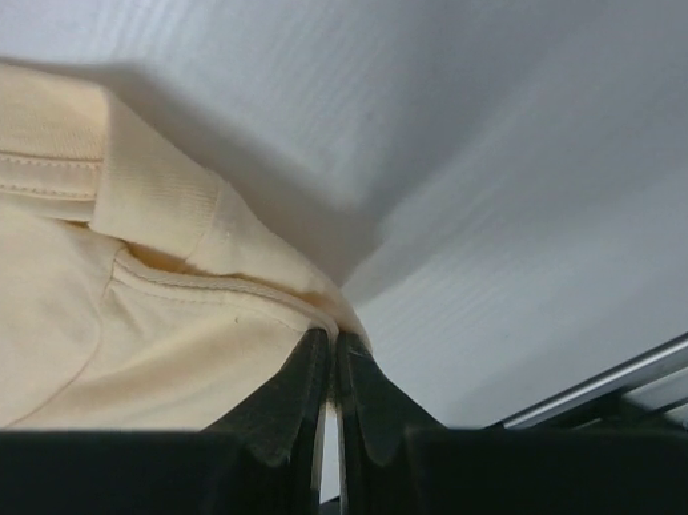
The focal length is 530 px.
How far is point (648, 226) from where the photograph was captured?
14.7 cm

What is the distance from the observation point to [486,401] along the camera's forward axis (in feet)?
0.746

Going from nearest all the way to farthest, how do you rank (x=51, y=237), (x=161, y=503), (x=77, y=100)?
(x=161, y=503) < (x=77, y=100) < (x=51, y=237)

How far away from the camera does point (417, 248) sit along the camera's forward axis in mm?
157

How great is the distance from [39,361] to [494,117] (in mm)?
180

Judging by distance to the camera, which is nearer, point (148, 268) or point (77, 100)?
point (77, 100)

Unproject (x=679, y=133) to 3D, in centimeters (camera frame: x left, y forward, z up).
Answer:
(-8.0, 12.5, 3.0)

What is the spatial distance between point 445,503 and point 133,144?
12.2cm

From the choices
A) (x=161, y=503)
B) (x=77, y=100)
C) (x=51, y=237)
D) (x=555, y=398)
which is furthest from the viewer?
(x=555, y=398)

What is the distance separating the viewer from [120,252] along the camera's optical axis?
15.3 cm

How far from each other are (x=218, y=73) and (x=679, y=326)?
0.172m

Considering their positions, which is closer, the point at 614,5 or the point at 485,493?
the point at 485,493

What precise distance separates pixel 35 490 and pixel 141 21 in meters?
0.105

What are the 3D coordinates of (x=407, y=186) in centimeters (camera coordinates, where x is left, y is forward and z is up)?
(-1.7, 14.0, 1.9)

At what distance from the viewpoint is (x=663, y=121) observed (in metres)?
0.123

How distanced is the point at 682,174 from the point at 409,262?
0.076 m

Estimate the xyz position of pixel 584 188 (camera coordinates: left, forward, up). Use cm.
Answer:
(-6.3, 13.8, 1.8)

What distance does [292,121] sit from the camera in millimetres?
127

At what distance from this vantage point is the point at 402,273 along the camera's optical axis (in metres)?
0.166

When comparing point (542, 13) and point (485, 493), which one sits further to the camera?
point (542, 13)

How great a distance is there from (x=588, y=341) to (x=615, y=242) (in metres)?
0.053

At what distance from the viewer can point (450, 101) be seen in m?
0.121

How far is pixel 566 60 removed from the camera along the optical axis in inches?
4.44
